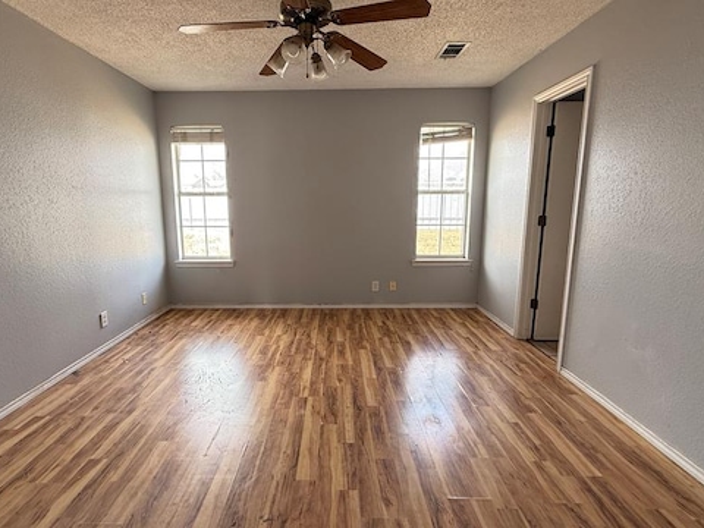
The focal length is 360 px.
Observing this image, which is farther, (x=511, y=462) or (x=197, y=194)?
(x=197, y=194)

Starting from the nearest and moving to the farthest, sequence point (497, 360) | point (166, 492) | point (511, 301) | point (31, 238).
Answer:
point (166, 492) → point (31, 238) → point (497, 360) → point (511, 301)

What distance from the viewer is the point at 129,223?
11.7ft

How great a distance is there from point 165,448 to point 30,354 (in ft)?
4.31

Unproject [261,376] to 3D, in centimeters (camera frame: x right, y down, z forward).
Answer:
(-71, 87, 276)

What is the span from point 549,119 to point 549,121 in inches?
0.5

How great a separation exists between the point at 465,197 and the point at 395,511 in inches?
146

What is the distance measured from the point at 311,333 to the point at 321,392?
1206 mm

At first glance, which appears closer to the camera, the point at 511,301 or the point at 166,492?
the point at 166,492

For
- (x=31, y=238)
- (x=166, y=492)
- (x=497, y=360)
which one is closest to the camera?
(x=166, y=492)

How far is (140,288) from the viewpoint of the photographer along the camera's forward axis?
3.80m

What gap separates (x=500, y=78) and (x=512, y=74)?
191 mm

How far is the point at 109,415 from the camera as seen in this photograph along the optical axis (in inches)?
86.0

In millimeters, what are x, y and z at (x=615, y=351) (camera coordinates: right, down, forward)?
(1670, 556, 2384)

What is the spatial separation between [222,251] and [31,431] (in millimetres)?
2773

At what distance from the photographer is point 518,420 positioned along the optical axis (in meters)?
2.27

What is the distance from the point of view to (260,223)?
4.40 meters

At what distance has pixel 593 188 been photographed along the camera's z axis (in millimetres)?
2585

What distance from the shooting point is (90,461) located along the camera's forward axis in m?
1.79

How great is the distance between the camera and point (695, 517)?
1.60 m

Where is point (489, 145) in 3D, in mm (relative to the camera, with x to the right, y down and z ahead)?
(1594, -1386, 4298)

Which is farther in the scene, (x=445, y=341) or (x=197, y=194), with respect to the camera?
(x=197, y=194)

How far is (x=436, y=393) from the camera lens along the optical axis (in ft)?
8.38
